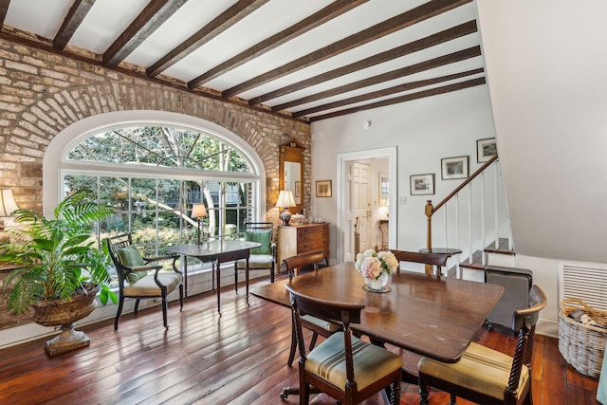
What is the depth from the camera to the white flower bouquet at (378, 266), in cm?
198.7
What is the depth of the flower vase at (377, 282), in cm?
201.6
